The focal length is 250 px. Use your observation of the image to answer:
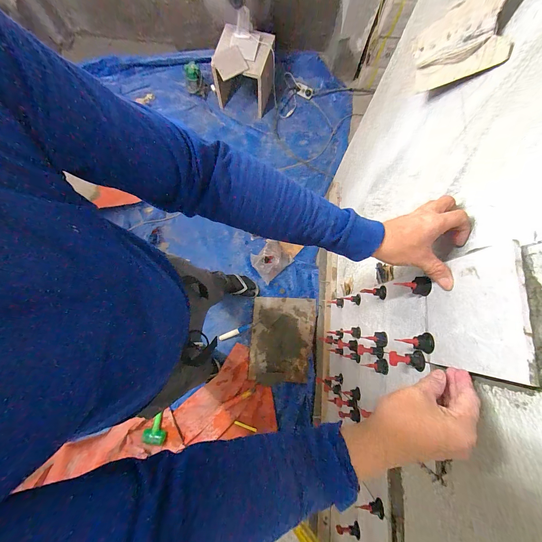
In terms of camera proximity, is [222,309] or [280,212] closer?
[280,212]

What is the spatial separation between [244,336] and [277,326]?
19.0 cm

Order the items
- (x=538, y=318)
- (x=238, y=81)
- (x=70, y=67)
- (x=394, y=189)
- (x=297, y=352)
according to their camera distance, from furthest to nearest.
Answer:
(x=238, y=81) → (x=297, y=352) → (x=394, y=189) → (x=538, y=318) → (x=70, y=67)

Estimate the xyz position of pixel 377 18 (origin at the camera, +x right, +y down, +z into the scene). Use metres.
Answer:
(0.551, -1.301, 1.292)

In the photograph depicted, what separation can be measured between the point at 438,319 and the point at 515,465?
0.578 ft

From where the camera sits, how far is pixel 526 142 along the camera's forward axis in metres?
0.288

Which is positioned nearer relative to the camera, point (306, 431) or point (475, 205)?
point (306, 431)

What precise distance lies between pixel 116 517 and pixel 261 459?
141mm

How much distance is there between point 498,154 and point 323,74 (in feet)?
5.668

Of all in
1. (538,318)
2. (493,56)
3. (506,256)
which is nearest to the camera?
(538,318)

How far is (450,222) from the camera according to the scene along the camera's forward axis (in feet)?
1.116

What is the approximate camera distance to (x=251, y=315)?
1.378m

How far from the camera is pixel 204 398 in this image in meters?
1.225

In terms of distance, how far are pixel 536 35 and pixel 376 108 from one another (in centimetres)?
54.7

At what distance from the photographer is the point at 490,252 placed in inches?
11.99

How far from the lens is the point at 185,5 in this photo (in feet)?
4.364

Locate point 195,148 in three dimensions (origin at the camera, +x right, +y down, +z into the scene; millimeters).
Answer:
(-88, -142, 290)

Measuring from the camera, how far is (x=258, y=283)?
1.440m

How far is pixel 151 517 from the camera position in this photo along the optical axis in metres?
0.235

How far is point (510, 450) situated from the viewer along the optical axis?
0.275m

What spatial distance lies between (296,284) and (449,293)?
107.2 centimetres

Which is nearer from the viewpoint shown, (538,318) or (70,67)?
(70,67)

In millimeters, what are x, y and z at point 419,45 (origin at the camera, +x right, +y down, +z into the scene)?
(264, -403, 447)
